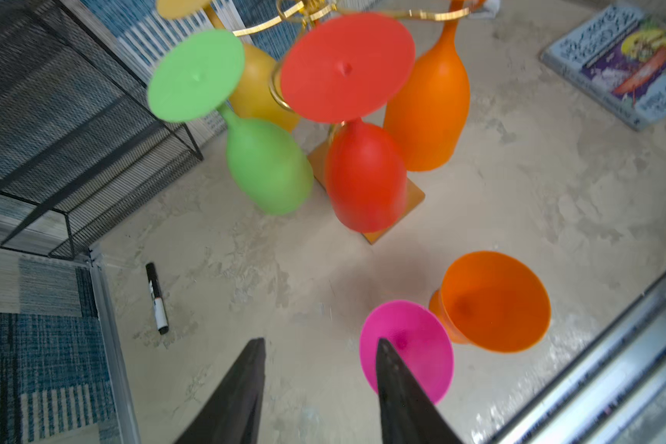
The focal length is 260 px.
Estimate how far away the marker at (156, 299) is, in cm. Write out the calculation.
True size ≈ 14.6 cm
Endpoints: (149, 262), (164, 334)
Size in the image = √((164 − 149)² + (334 − 262)²) = 74 px
Distance from the camera = focal length × true size / size in the image = 260 × 14.6 / 74 = 51.3 cm
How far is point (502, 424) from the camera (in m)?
0.320
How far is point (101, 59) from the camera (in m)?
0.464
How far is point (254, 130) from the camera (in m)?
0.237
